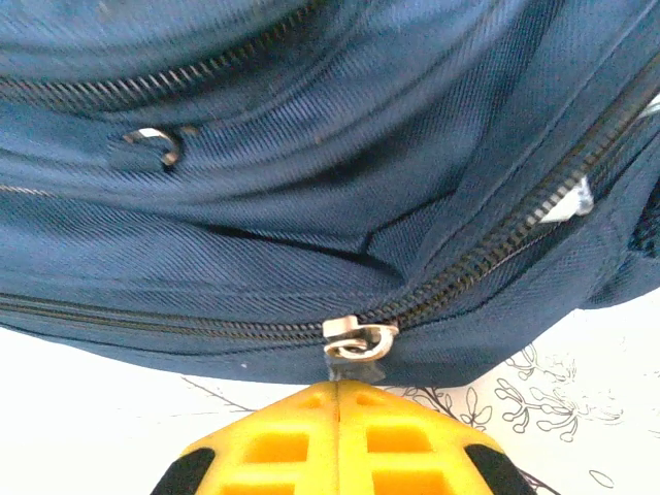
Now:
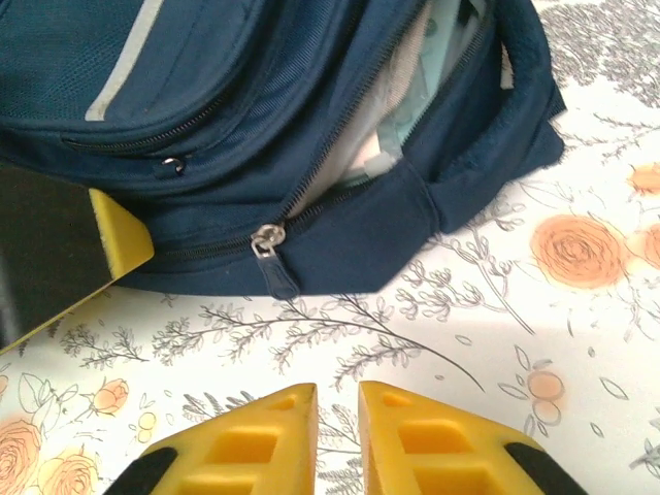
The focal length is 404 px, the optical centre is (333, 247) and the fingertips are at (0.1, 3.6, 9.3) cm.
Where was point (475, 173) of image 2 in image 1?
out of view
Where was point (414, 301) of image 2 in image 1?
[523, 402]
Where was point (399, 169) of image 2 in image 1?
[600, 220]
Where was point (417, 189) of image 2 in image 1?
[616, 257]
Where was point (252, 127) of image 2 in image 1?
[345, 94]
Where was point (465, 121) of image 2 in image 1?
out of view
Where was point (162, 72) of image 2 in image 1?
out of view
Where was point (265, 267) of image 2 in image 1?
[340, 366]
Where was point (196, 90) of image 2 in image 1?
out of view
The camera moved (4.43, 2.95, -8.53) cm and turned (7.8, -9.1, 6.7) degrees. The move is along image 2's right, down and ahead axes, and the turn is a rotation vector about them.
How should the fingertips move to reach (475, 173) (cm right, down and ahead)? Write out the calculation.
Same point in image 1: out of view, so can't triangulate
Estimated depth ≈ 16.6 cm
Right of the camera = (x - centre x) * depth / focal length = (475 - 333) * 16.6 / 404 = 5.8 cm
Down from the camera = (y - centre y) * depth / focal length = (173 - 247) * 16.6 / 404 = -3.0 cm
Offset = (right, down, depth) - fingertips = (5.8, -3.0, 16.6) - (0.1, 3.6, 9.3) = (5.7, -6.6, 7.3) cm
Between the fingers? no
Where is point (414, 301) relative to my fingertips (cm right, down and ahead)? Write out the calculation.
Same point in image 1: (523, 402)
Lens distortion: small
Corrected for the turn = (523, 402) rotated by (-7.8, 9.1, -6.7) degrees = (649, 457)
Shift in x = 649 - 414 = 235 px
Pixels from centre = 649 - 333 = 316 px
Depth = (focal length * move right - pixels from centre * move ahead) / shift = (404 * 4.43 - 316 * (-8.53)) / 235 = (1789.72 - (-2695.48)) / 235 = 4485.2 / 235 = 19.1 cm
Right of the camera = (x - centre x) * depth / focal length = (414 - 333) * 19.1 / 404 = 3.8 cm
Down from the camera = (y - centre y) * depth / focal length = (301 - 247) * 19.1 / 404 = 2.6 cm
Offset = (right, down, depth) - fingertips = (3.8, 2.6, 19.1) - (0.1, 3.6, 9.3) = (3.7, -1.0, 9.8) cm
Between the fingers? no
